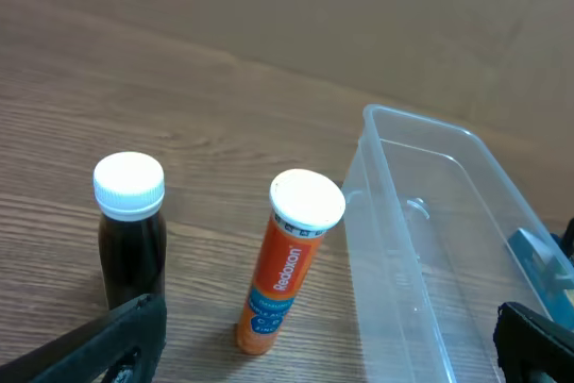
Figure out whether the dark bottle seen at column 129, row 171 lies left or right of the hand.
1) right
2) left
2)
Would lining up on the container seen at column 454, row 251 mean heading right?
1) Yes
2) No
1)
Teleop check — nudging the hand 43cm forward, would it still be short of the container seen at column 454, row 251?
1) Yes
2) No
2)
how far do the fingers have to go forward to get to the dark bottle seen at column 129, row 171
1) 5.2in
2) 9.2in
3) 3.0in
3)
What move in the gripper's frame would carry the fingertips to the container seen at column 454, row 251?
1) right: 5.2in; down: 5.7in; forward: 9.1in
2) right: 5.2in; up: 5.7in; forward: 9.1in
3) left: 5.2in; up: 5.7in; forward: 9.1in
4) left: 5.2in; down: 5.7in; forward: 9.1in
1)
